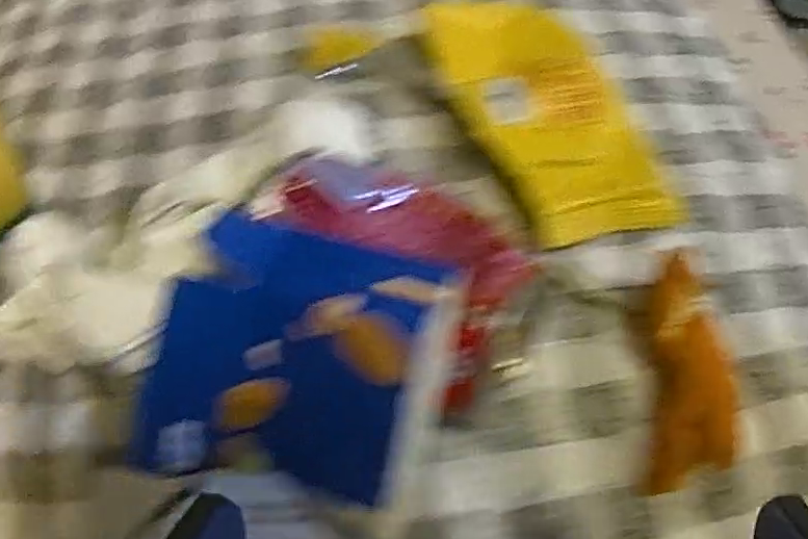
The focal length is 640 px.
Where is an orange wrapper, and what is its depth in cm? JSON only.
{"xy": [685, 382], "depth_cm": 18.1}
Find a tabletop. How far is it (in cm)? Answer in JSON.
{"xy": [4, 507], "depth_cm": 15.0}
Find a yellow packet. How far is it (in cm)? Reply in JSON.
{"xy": [555, 111], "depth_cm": 22.2}
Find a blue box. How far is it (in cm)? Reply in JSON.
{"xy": [295, 371], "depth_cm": 14.0}
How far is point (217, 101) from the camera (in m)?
0.231
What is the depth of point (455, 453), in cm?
18.0
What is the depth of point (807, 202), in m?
0.246
